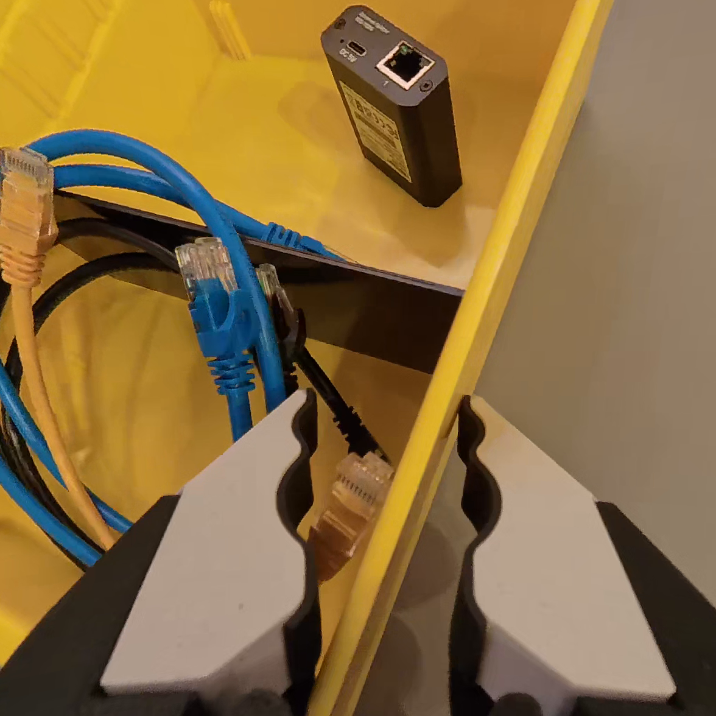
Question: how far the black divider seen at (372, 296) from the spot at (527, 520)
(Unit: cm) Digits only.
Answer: 8.9

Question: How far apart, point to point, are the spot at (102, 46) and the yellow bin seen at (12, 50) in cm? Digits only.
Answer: 3.6

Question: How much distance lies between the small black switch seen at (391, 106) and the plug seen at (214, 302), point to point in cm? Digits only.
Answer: 9.3

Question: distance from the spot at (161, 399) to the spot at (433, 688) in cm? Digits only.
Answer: 16.5

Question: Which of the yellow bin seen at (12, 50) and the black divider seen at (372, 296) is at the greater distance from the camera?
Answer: yellow bin

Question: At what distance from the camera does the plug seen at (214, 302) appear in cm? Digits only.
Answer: 14.2

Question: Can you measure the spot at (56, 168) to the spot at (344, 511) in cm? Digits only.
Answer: 13.9

